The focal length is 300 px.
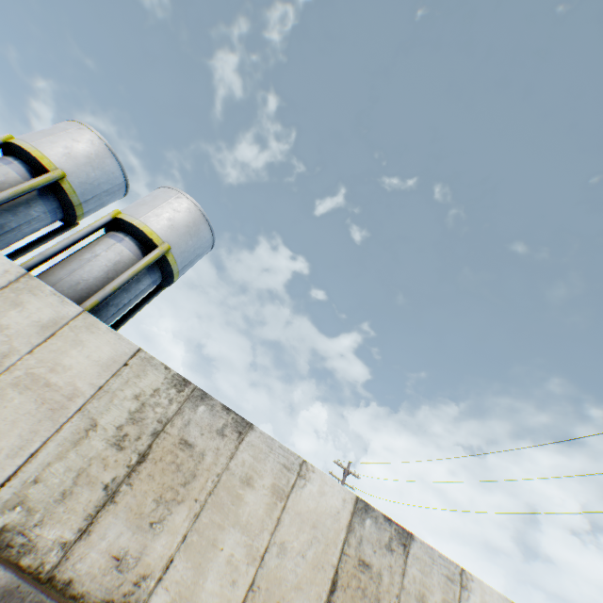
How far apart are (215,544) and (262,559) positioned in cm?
78

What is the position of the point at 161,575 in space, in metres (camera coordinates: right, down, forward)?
(-1.94, 3.80, 4.19)

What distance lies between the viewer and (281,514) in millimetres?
5078

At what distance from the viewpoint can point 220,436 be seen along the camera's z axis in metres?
5.32

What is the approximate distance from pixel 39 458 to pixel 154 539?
202 centimetres

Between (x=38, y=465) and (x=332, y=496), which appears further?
(x=332, y=496)

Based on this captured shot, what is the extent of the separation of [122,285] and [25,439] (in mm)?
8898

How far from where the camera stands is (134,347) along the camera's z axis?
217 inches

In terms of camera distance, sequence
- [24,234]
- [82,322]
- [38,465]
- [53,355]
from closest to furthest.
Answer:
[38,465], [53,355], [82,322], [24,234]

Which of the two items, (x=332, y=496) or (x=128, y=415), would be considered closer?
(x=128, y=415)

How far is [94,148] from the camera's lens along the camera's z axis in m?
14.9

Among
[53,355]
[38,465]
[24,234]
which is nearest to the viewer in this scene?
[38,465]

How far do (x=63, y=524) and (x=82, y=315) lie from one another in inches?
125

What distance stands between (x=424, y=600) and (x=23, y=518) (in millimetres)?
6392

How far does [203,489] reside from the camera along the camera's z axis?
4852 millimetres

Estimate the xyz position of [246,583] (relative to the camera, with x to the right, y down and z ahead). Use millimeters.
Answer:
(-819, 4193, 4480)

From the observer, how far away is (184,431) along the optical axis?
202 inches

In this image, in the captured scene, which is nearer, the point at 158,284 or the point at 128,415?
the point at 128,415

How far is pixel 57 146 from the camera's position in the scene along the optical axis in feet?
45.4

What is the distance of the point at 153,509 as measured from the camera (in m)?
4.50

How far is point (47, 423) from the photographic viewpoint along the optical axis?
14.9ft

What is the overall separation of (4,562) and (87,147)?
16687 mm

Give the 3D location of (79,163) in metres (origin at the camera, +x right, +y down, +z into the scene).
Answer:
(-10.53, -6.55, 14.30)
